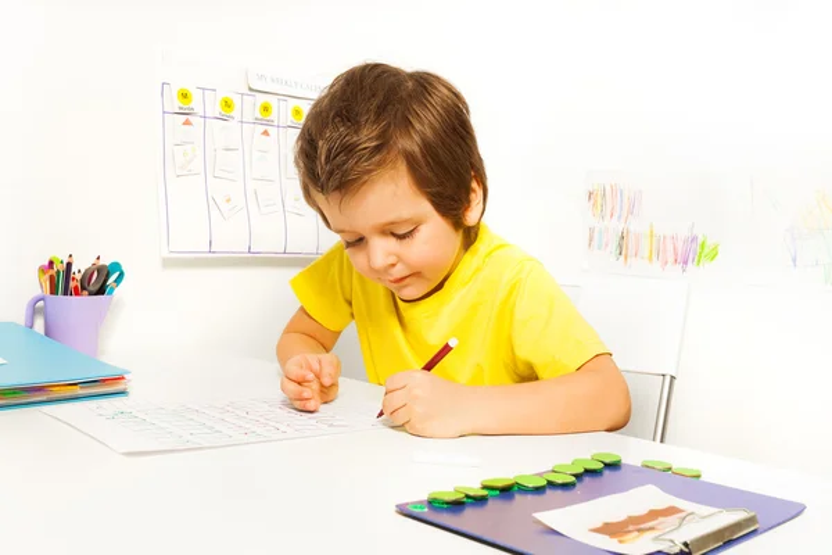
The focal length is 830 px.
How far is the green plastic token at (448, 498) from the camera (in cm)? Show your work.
Edges: (427, 497), (465, 497)
True span across the view ≈ 2.8 cm
Span in the image = 465 - 427 = 38 px
Distance = focal length × true span / span in the image = 830 × 2.8 / 38 = 61.2 cm
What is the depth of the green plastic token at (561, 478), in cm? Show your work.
Edges: (542, 475), (576, 481)
True span across the view ≈ 2.8 cm
Span in the image = √((576 - 542)² + (481 - 475)²) = 35 px
Distance = focal length × true span / span in the image = 830 × 2.8 / 35 = 66.4 cm
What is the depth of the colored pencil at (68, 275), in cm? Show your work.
Edges: (69, 253), (66, 295)
True span across the view ≈ 6.2 cm
Span in the image = √((69 - 66)² + (295 - 253)²) = 42 px
Distance = focal length × true span / span in the image = 830 × 6.2 / 42 = 122.5 cm
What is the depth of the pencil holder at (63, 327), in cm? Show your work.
Edges: (24, 323), (104, 323)
True span across the view ≈ 11.6 cm
Span in the image = 104 - 24 = 80 px
Distance = focal length × true span / span in the image = 830 × 11.6 / 80 = 120.3 cm
